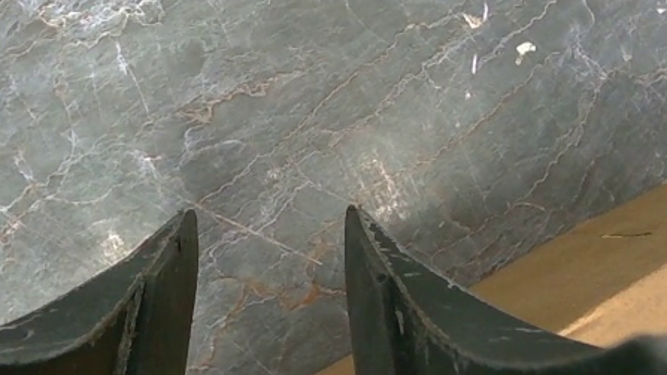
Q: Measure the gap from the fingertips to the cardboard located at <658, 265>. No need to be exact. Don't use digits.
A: Eleven centimetres
